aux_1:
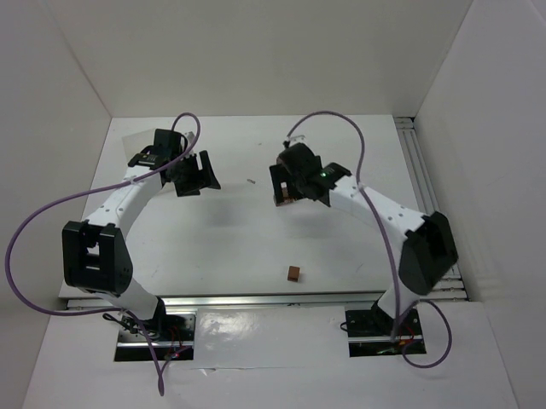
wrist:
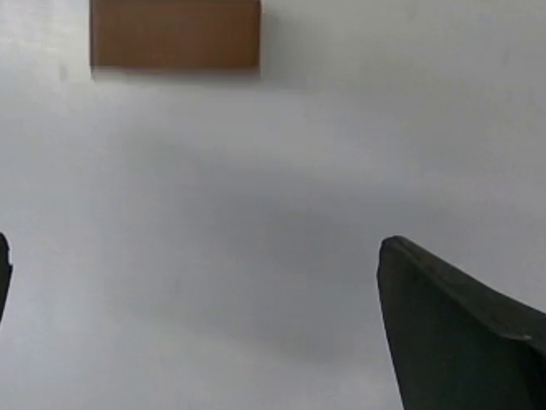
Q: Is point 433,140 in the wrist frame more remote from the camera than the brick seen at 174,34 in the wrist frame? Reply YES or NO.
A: YES
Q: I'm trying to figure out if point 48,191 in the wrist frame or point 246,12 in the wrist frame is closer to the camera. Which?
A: point 246,12 in the wrist frame
